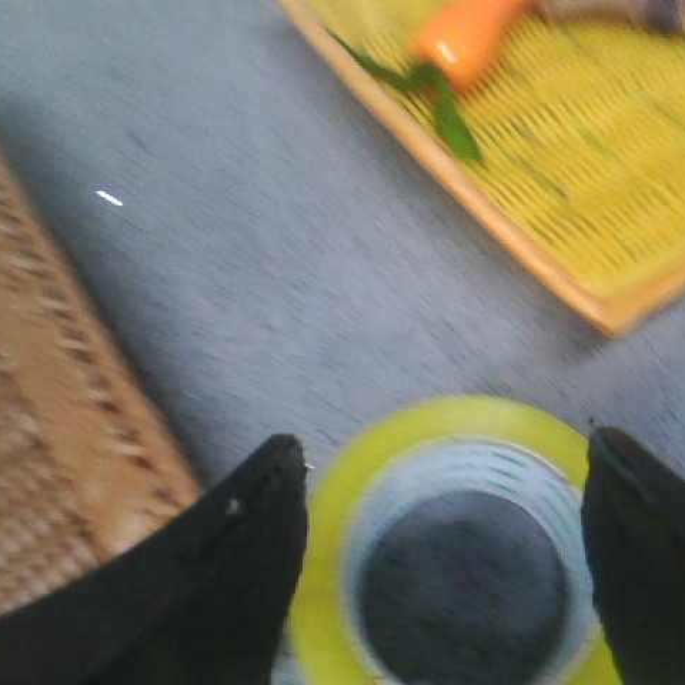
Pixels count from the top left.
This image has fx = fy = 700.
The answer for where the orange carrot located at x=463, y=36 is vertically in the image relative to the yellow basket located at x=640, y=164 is up.
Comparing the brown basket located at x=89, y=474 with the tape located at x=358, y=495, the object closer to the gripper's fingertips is the tape.
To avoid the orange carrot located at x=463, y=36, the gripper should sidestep left.
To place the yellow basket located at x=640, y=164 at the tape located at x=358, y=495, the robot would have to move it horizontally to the left in the image.
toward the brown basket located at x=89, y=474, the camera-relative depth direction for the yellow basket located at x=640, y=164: closer
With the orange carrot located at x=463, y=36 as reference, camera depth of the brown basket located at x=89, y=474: closer.
